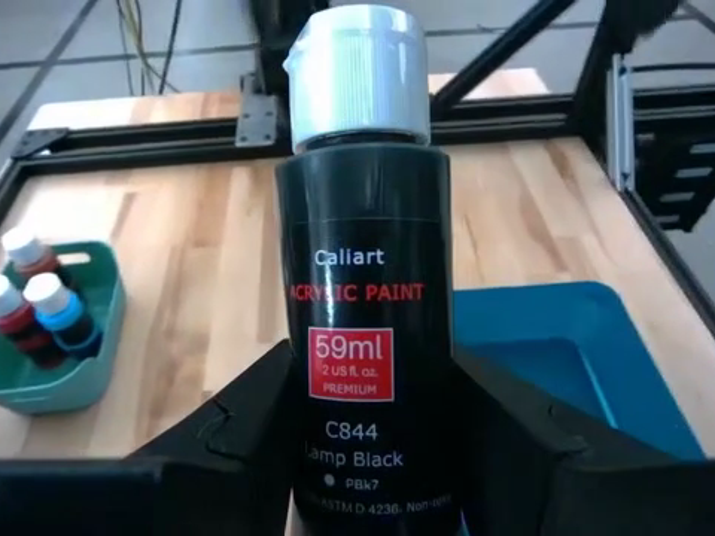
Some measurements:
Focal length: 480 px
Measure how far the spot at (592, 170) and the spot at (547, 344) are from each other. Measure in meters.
Approximately 0.270 meters
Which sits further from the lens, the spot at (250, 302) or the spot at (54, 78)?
The spot at (54, 78)
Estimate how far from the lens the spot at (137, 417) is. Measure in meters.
Approximately 0.391 meters
